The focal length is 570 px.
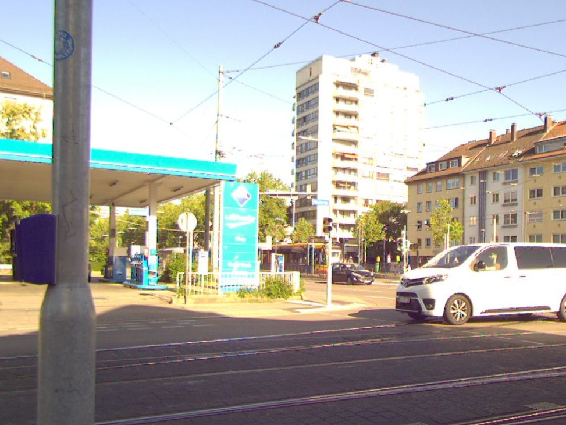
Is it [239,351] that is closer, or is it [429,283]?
[239,351]

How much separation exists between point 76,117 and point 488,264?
41.2 feet

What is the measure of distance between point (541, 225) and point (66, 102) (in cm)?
7394

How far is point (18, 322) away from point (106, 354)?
6315 millimetres

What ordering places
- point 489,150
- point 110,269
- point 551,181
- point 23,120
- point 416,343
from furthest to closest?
point 489,150, point 551,181, point 23,120, point 110,269, point 416,343

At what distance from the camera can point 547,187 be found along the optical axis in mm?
67944

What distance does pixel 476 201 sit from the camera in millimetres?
77878

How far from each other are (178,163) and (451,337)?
16098 millimetres

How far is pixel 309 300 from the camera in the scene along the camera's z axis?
18.9 m

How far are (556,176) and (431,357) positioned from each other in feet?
220

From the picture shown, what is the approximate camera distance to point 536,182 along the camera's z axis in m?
69.5

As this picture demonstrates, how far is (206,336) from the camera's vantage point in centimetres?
966

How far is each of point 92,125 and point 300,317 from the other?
40.1ft

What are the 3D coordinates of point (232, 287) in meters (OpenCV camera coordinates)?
(-1.64, 2.37, 18.77)

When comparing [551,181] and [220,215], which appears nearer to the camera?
[220,215]

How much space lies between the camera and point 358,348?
8398 mm

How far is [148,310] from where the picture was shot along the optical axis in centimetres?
1537

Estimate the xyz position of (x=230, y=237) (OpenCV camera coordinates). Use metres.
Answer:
(-1.80, 0.87, 19.90)

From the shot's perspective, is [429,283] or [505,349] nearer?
[505,349]

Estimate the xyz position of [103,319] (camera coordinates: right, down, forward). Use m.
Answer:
(-4.24, 2.44, 13.67)

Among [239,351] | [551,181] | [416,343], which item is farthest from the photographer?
[551,181]

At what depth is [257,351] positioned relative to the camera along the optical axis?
26.3 feet

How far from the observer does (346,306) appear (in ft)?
56.2
